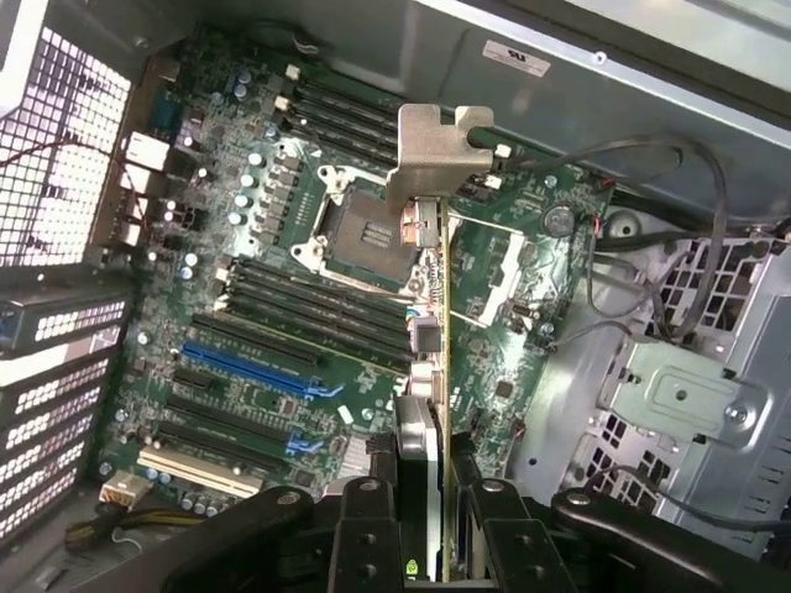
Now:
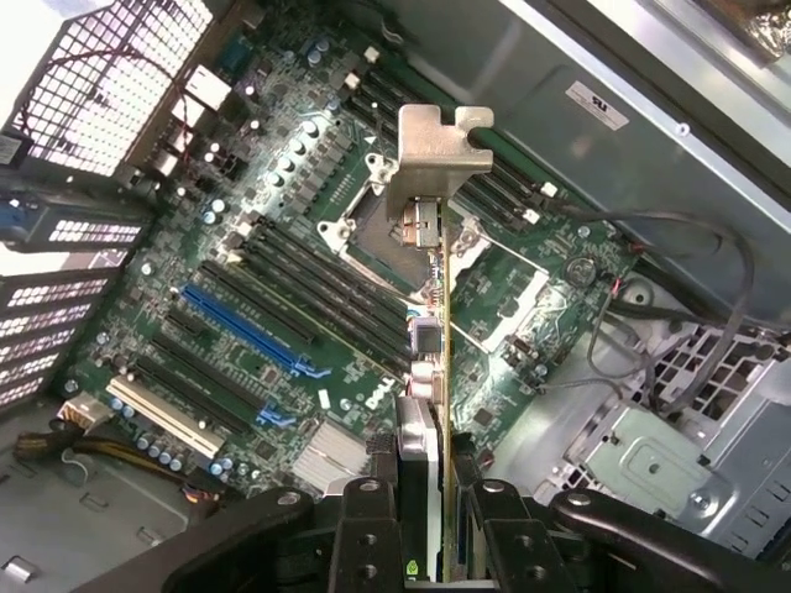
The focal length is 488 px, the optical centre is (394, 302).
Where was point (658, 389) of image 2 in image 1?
[668, 315]
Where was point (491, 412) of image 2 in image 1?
[510, 382]
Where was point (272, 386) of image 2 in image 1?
[292, 415]
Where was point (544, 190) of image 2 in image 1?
[498, 153]
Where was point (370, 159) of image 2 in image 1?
[322, 173]
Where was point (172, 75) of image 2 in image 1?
[108, 151]
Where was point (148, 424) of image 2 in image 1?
[187, 484]
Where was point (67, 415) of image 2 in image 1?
[107, 497]
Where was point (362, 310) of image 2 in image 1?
[358, 320]
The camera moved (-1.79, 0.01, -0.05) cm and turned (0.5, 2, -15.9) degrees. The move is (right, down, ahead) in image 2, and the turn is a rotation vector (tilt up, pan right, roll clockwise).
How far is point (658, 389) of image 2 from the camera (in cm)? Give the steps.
In image 1: (668, 315)
Lens distortion: small
Without the rotation = (668, 315) rotated by (-0.5, -2, 15.9) degrees = (632, 390)
Shift in x = 632 − 658 = -26 px
Pixels from centre = 632 − 394 = 238 px
Depth = (focal length × move right − pixels from centre × move ahead) / shift = (488 × (-1.79) − 238 × (-0.05)) / (-26) = (-873.52 − (-11.9)) / (-26) = -861.62 / (-26) = 33.1 cm
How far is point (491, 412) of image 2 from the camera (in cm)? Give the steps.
In image 1: (510, 382)
Lens distortion: small
Without the rotation = (510, 382) rotated by (-0.5, -2, 15.9) degrees = (466, 412)
Shift in x = 466 − 491 = -25 px
Pixels from centre = 466 − 394 = 72 px
Depth = (focal length × move right − pixels from centre × move ahead) / shift = (488 × (-1.79) − 72 × (-0.05)) / (-25) = (-873.52 − (-3.6)) / (-25) = -869.92 / (-25) = 34.8 cm
